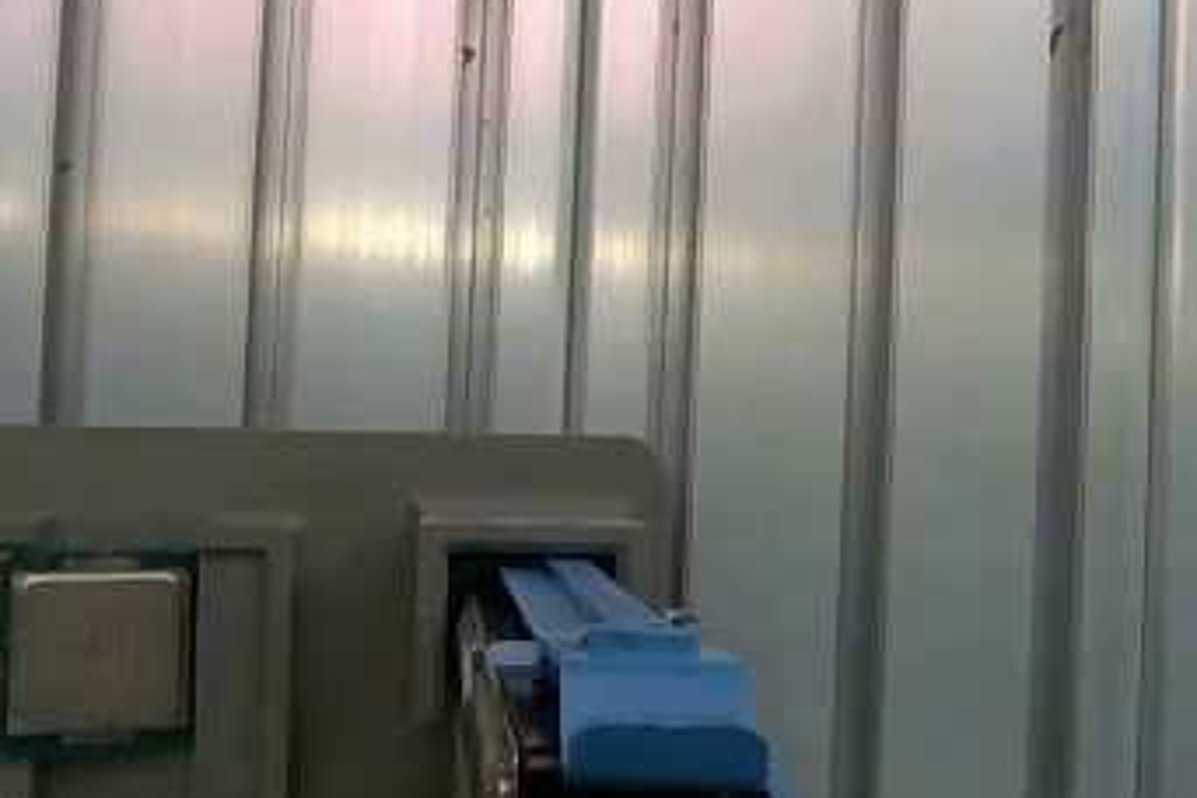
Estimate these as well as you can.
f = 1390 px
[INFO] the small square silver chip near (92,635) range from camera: 25.3 cm
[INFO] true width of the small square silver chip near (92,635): 3.2 cm
